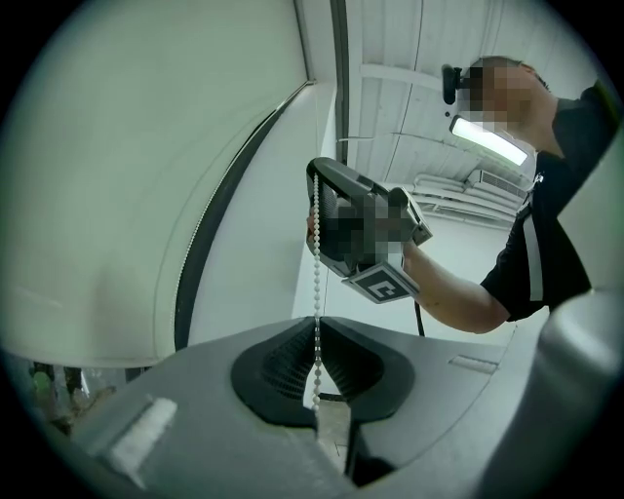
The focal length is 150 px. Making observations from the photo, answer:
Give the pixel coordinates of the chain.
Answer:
[317, 283]

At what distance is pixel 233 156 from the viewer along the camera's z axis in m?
0.367

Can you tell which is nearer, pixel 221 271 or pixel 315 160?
pixel 315 160

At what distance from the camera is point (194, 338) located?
235 millimetres

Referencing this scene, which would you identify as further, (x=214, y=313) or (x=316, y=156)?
(x=316, y=156)

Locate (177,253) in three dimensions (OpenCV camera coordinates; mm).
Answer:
(-289, 16, 250)

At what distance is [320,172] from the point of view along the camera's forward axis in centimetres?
16.1

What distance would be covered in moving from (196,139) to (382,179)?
2.168 meters

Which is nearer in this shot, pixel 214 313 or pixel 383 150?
pixel 214 313

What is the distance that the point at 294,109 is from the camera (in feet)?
1.808

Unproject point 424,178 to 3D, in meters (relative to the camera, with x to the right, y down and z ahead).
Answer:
(1.446, -0.879, 1.542)

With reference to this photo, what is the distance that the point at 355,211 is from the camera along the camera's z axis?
173 mm

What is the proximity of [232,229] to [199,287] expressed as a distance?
15.3cm

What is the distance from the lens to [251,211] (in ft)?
1.083

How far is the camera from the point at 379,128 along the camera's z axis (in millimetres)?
1221

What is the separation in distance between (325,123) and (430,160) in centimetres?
177.4

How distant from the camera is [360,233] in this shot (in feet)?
0.553

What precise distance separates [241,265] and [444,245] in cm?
241.3
